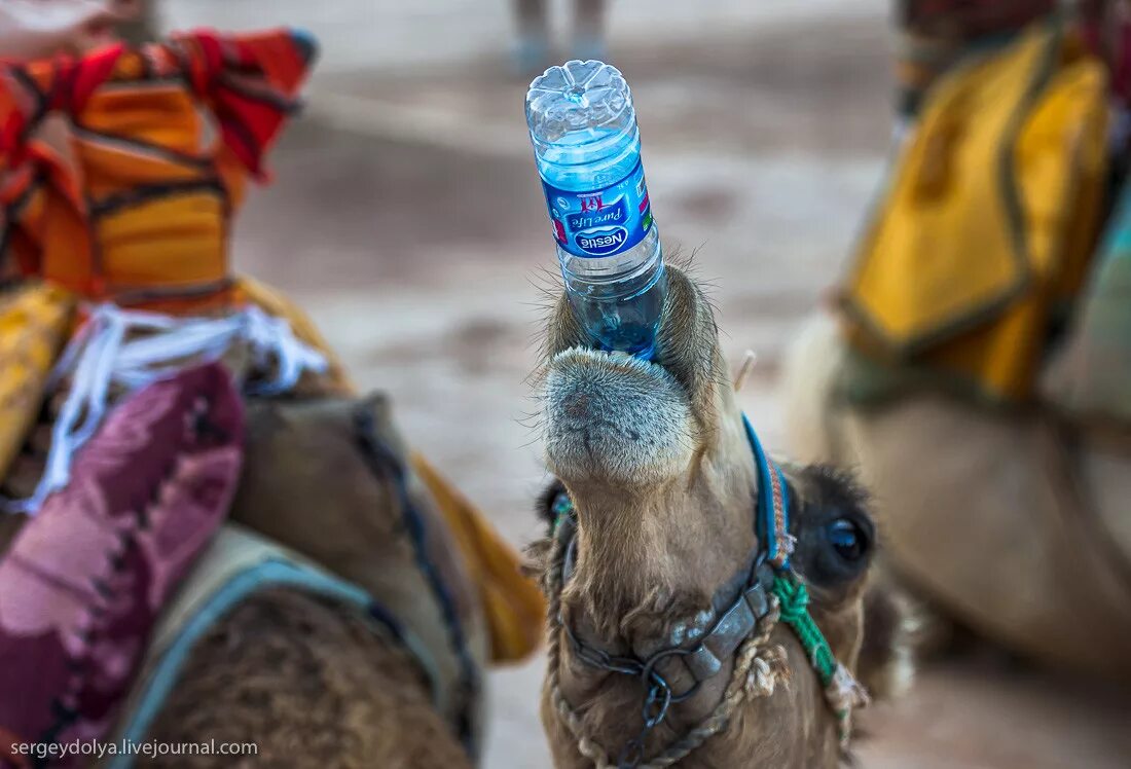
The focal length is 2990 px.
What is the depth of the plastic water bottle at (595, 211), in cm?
177.1
